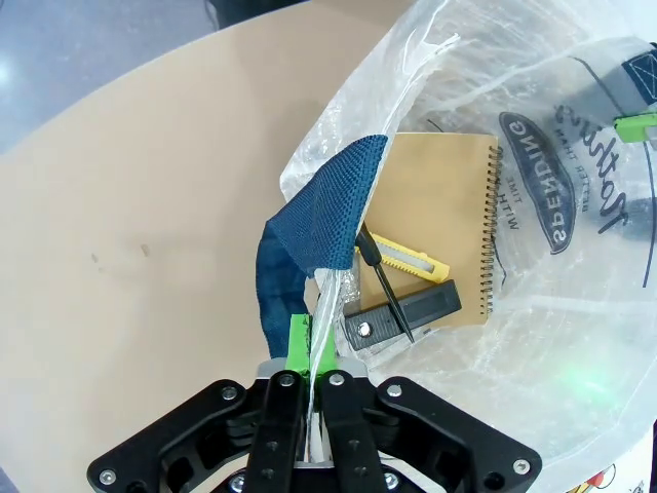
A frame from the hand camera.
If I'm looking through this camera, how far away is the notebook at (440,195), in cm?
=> Looks like 25.0 cm.
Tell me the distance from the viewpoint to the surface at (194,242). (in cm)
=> Somewhere near 36.2 cm.
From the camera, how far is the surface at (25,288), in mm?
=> 312 mm or so.
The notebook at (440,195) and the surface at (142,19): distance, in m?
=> That's roughly 1.296 m.
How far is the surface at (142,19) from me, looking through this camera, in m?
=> Somewhere near 0.952 m.
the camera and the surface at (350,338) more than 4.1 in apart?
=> Yes.
